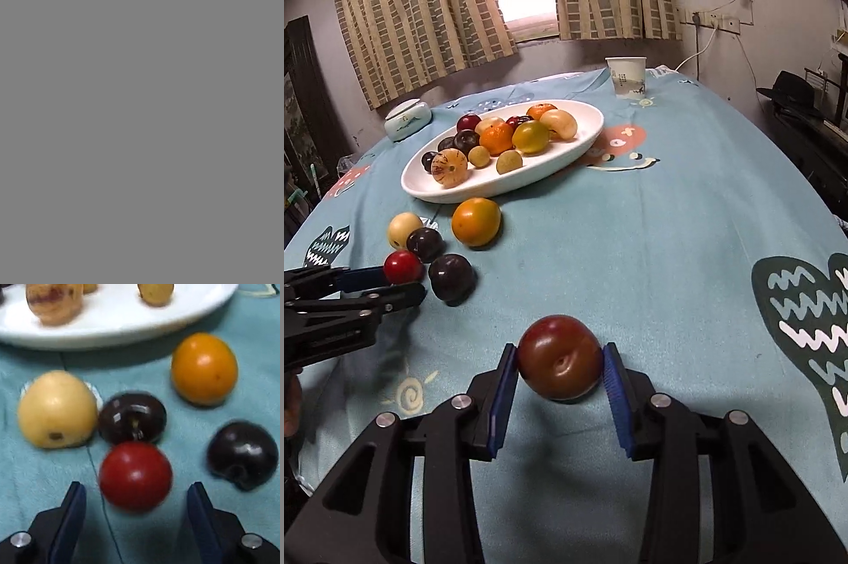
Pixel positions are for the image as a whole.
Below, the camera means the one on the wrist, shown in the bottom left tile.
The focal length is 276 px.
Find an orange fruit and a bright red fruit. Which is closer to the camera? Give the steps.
Orange fruit: at (203, 369), depth ≈ 13.4 cm
Bright red fruit: at (135, 476), depth ≈ 10.3 cm
Comparison: 10.3 < 13.4
Closer: bright red fruit
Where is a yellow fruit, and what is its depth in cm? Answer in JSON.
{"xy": [57, 409], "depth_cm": 11.8}
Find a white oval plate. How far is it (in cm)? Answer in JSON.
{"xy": [195, 290], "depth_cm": 21.0}
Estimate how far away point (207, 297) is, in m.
0.196
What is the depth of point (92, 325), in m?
0.180
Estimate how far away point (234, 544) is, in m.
0.076
